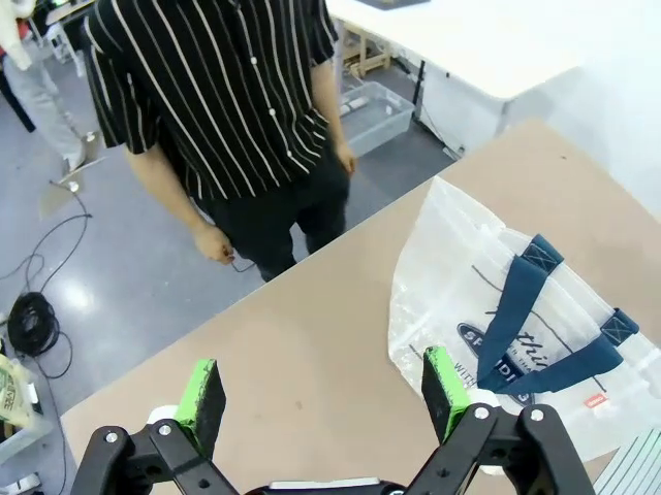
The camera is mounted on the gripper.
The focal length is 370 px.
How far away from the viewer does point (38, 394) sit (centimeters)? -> approx. 129.6 cm
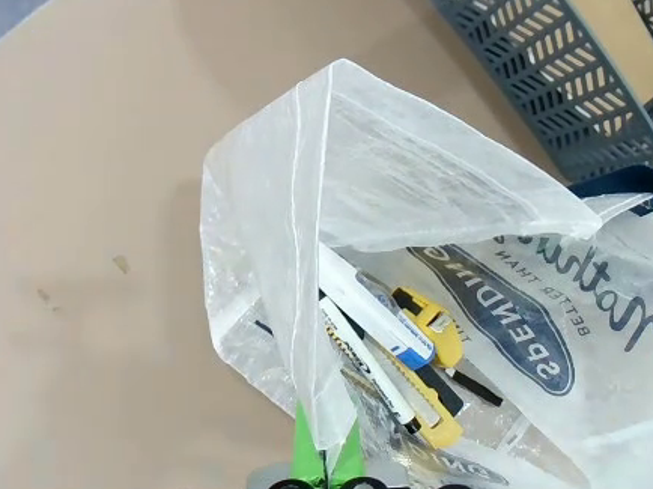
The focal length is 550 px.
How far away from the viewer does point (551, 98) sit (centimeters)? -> approx. 35.5 cm
